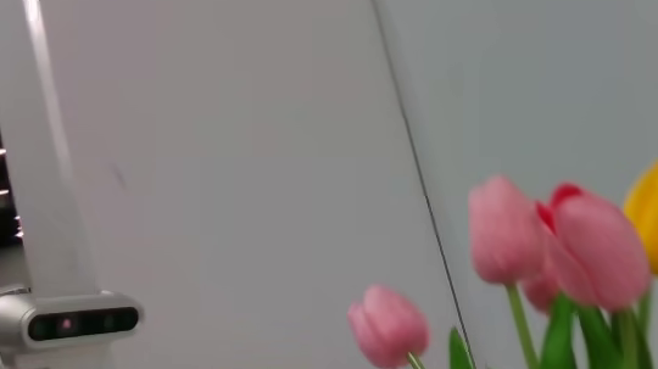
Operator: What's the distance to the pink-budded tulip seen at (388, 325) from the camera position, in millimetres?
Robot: 376
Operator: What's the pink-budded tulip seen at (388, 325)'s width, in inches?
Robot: 1.4
